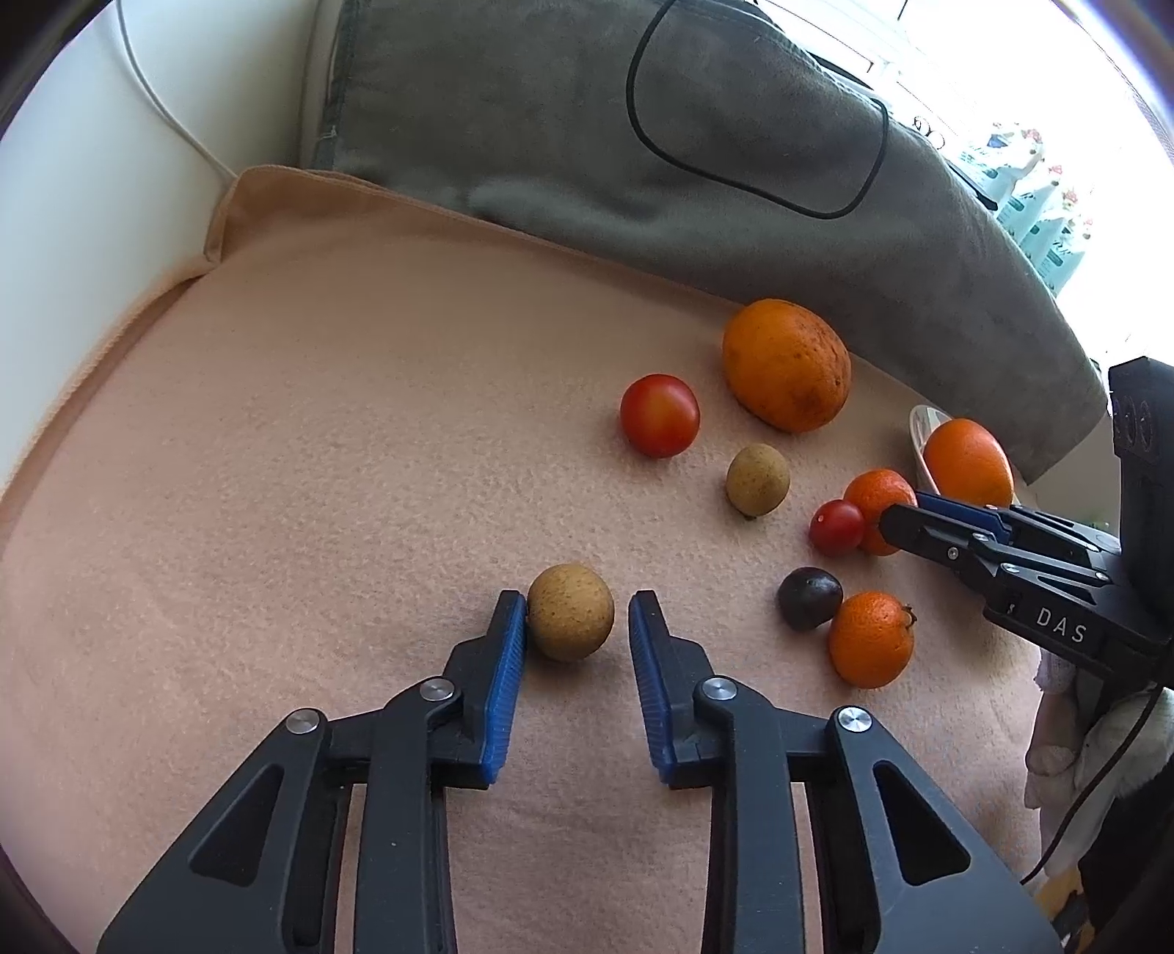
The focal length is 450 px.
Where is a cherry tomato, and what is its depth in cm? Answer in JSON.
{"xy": [658, 409], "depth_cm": 16.4}
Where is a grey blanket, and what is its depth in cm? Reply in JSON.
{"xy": [475, 107], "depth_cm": 18.7}
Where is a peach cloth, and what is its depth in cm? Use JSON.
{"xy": [344, 435], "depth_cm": 13.8}
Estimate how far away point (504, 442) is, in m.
0.158
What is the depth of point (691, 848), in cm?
9.0
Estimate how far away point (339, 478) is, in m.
0.128
